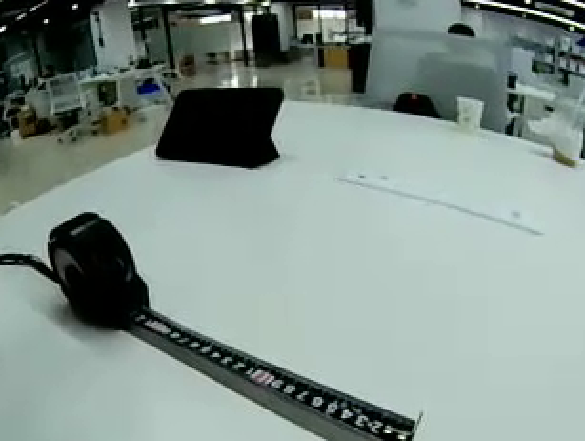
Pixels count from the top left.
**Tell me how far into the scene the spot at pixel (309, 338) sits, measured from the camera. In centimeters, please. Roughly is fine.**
That's 29 centimeters.

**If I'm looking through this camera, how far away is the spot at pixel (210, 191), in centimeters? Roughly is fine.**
Estimated at 55 centimeters.

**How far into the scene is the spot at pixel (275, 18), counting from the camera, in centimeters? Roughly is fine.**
527 centimeters or so.

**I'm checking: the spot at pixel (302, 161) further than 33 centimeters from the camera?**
Yes.

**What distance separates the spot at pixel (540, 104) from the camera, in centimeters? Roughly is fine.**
About 261 centimeters.

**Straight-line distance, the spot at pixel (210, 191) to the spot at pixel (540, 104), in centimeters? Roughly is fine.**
304 centimeters or so.

